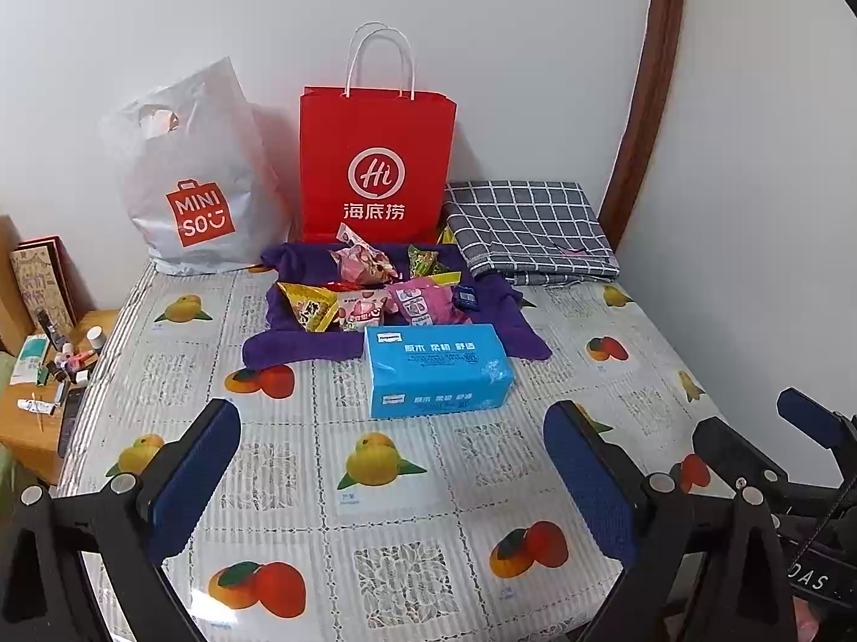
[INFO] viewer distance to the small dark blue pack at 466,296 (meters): 0.556
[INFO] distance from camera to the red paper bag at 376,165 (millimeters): 537
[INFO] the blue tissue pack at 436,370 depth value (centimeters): 38.1
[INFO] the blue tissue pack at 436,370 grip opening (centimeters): 10.2
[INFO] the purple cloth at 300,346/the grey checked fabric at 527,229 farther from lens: grey checked fabric
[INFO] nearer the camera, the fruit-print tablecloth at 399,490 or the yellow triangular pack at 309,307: fruit-print tablecloth
